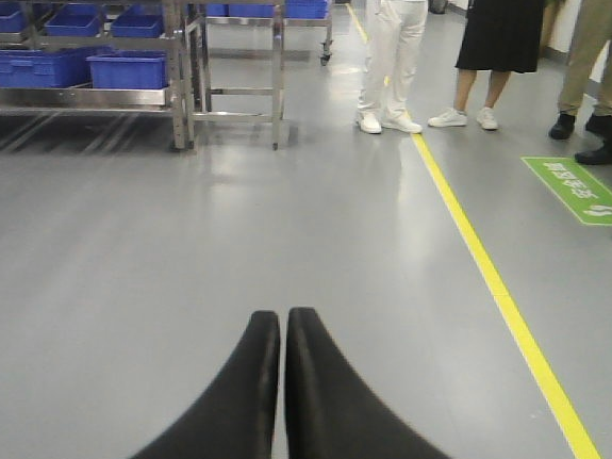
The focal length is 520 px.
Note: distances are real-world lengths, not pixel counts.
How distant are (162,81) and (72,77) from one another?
1.520 ft

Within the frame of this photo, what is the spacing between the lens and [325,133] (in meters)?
3.14

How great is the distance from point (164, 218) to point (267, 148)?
92.8 centimetres

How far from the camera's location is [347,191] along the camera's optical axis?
2.42m

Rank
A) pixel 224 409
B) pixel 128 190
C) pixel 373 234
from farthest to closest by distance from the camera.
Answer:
pixel 128 190 > pixel 373 234 > pixel 224 409

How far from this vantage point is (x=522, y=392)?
137.6 centimetres

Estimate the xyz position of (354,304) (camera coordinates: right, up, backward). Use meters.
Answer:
(0.153, -0.234, -1.672)

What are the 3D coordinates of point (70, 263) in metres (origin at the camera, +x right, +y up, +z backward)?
(-0.823, -0.119, -1.828)

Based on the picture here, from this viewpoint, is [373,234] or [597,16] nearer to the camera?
[373,234]

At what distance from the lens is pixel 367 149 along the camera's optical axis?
2.93 meters

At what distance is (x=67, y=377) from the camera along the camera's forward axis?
1.36 meters

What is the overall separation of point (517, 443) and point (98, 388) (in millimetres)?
1009

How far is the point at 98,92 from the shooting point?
254.8 cm

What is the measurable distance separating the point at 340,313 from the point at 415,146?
162.3cm

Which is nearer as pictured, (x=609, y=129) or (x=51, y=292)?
(x=51, y=292)

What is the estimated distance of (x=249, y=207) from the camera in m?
2.26

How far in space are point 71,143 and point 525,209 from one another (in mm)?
2334

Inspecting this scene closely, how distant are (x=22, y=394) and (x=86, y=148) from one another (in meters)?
1.79

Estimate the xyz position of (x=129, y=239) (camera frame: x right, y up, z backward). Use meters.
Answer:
(-0.672, -0.037, -1.986)

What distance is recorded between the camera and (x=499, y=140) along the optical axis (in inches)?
123.17

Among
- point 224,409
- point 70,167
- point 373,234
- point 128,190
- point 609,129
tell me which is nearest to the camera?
point 224,409

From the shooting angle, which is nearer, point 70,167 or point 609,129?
point 70,167

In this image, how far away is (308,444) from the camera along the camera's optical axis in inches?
3.05
